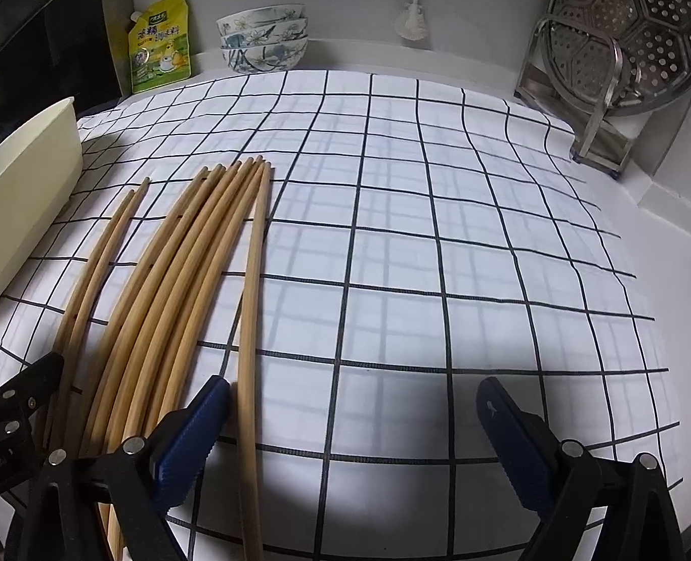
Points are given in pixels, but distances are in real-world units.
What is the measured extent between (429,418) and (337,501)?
4.8 centimetres

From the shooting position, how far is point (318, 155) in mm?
216

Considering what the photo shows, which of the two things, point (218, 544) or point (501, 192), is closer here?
point (218, 544)

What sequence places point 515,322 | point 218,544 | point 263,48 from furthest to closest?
point 263,48
point 515,322
point 218,544

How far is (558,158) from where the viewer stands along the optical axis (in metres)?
0.254

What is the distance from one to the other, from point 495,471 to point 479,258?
0.363 feet

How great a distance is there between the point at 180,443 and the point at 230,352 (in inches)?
2.27

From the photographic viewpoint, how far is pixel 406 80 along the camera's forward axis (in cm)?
26.8

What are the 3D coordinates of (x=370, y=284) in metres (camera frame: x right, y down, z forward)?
(0.012, 0.002, 0.148)

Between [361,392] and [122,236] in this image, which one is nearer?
[361,392]

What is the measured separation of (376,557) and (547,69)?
0.536 m

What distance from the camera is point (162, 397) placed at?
10.8cm

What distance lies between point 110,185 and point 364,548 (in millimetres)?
300

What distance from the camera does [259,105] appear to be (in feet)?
0.911

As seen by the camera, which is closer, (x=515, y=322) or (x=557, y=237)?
(x=515, y=322)

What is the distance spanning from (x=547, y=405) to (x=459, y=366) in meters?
0.048

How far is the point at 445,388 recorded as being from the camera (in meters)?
0.117

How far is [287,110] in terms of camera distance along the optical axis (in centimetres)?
26.8

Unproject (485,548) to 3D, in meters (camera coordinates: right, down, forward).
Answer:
(0.052, 0.099, 0.074)

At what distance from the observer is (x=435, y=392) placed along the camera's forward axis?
11.6cm

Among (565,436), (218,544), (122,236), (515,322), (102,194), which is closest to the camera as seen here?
(218,544)

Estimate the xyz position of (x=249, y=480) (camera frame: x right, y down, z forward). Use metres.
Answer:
(-0.035, 0.070, 0.089)

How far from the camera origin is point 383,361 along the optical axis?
12.4 cm
